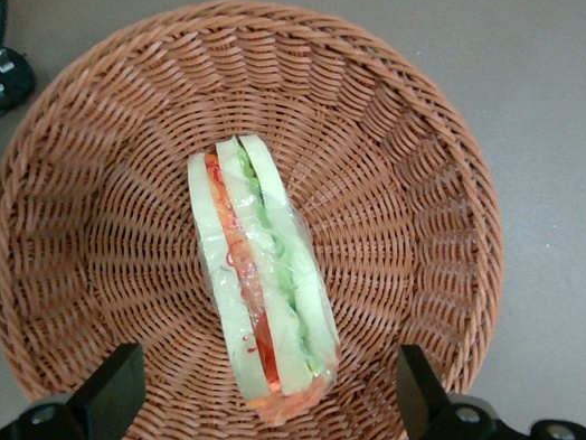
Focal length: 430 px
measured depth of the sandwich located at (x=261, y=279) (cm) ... 19.9
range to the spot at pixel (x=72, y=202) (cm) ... 27.5
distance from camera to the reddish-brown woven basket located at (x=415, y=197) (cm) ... 27.4
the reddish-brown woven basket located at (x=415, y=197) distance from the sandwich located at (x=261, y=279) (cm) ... 12.6
